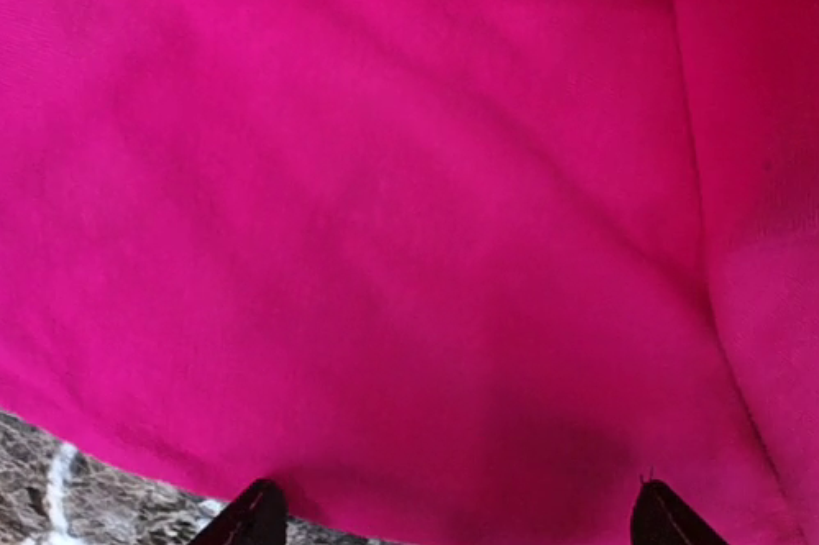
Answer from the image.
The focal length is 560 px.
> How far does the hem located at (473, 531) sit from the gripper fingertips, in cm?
That's about 1.1 centimeters.
